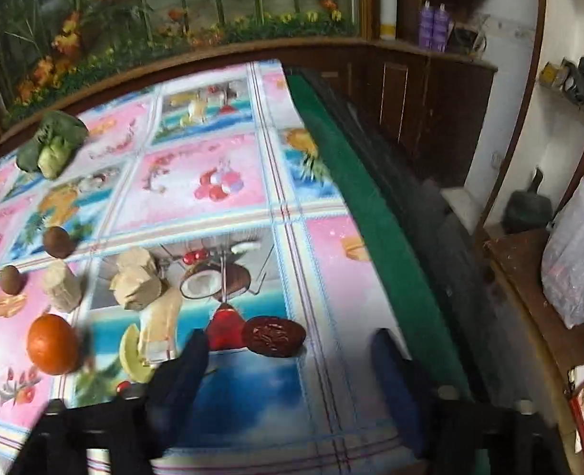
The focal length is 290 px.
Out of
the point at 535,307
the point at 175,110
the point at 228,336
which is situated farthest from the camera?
the point at 535,307

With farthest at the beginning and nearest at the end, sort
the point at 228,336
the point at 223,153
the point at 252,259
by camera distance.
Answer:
1. the point at 223,153
2. the point at 252,259
3. the point at 228,336

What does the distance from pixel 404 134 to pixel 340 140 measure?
1081 millimetres

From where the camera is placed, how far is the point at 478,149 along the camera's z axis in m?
1.218

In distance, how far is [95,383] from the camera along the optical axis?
4.46 inches

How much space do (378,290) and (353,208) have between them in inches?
2.61

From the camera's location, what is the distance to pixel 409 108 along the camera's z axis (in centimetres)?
108.9

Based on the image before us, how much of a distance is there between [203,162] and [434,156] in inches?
49.77

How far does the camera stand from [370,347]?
12.5 centimetres

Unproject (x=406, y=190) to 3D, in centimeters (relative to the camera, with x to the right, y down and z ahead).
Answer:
(8.1, -3.4, 19.6)

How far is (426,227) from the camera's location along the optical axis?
17.2 cm

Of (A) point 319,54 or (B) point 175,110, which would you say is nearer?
(B) point 175,110

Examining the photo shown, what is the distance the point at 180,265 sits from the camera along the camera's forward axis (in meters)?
0.167

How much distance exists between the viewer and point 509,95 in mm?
916

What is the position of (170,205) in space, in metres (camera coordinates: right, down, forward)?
(-0.093, -0.026, 0.211)

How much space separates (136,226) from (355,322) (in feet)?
0.545

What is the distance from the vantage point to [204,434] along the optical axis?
0.326 ft

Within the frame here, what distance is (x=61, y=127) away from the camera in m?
0.279

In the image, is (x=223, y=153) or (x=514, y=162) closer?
(x=223, y=153)

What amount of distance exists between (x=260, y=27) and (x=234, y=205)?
1.105 m

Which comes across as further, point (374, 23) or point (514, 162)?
point (374, 23)

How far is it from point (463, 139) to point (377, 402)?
1.438 meters

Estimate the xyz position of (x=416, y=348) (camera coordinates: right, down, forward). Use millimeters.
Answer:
(59, 52, 123)
